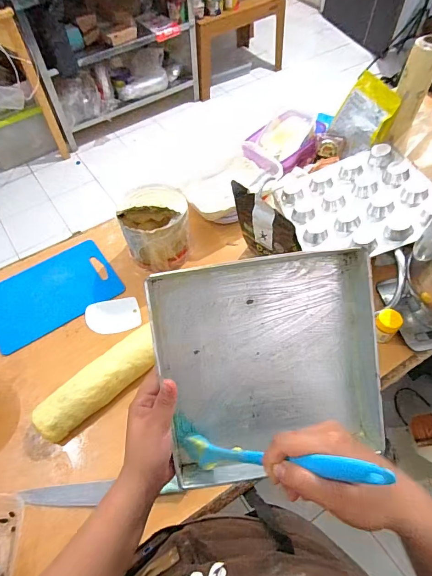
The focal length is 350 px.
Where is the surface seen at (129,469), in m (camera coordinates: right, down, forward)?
(-0.087, 0.183, 0.336)

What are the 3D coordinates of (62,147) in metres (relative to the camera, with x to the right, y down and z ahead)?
(-0.921, -0.834, 2.163)

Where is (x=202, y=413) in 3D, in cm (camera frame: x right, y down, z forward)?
(-1.6, 14.7, 39.4)

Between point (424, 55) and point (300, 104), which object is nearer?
point (424, 55)

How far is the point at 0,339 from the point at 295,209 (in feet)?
2.405

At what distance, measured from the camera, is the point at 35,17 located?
1.744 meters

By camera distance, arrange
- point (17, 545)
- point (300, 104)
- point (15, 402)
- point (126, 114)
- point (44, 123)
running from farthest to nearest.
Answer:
point (300, 104) → point (126, 114) → point (44, 123) → point (15, 402) → point (17, 545)

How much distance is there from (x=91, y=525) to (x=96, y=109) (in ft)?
7.682

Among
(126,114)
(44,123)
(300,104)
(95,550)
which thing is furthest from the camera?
(300,104)

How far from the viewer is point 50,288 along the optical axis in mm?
821

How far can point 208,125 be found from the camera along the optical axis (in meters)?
2.599

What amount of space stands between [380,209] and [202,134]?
2091mm

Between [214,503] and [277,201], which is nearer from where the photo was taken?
[214,503]

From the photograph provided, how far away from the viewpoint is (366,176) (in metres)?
0.865

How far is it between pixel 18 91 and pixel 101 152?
51.9 cm

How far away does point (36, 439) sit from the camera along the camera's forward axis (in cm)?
62.4

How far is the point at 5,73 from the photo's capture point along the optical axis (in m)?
1.833

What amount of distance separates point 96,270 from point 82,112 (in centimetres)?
169.3

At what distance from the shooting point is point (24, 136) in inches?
81.69

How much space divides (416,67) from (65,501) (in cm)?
111.3

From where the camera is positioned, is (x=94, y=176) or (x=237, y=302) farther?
(x=94, y=176)

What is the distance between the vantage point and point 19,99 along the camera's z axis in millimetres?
1954

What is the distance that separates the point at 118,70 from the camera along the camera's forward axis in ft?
7.089
